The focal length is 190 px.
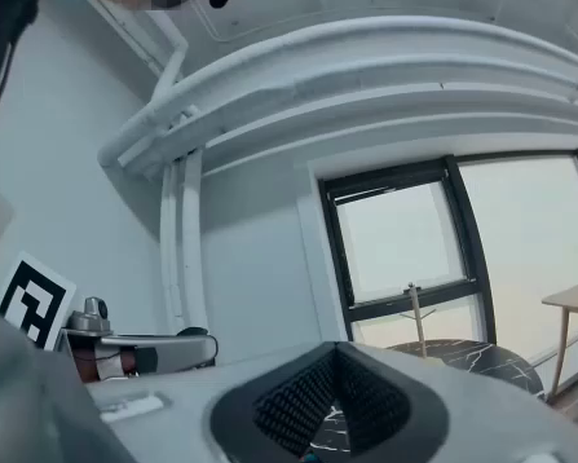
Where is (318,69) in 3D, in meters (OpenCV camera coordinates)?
(0.098, -0.759, 0.765)

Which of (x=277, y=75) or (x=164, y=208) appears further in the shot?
(x=164, y=208)

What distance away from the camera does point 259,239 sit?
3.547 ft

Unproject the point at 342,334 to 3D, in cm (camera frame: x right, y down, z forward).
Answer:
(25.5, 53.2, 89.6)

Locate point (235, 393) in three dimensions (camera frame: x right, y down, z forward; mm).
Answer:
(-21, 55, 57)

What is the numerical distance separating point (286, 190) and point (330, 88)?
1.845ft

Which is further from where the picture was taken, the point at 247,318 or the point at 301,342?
the point at 247,318

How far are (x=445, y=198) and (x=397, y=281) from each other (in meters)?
0.681

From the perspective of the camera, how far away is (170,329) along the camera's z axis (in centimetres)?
93.3

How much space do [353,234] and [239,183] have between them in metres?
0.805

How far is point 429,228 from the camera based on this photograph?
3.559 feet

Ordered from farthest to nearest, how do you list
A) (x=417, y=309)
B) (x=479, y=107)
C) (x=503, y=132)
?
(x=479, y=107) > (x=503, y=132) > (x=417, y=309)

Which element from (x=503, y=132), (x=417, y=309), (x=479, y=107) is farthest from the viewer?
(x=479, y=107)

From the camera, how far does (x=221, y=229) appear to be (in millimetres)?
1184

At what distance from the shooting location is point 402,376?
57 millimetres

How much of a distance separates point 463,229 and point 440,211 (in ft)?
0.684

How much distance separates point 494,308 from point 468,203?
29.72 inches

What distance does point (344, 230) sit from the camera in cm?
128.9

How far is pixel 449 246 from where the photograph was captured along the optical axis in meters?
1.016

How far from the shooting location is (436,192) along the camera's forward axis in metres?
1.099

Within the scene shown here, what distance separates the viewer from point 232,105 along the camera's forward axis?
876 millimetres

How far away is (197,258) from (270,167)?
0.640m
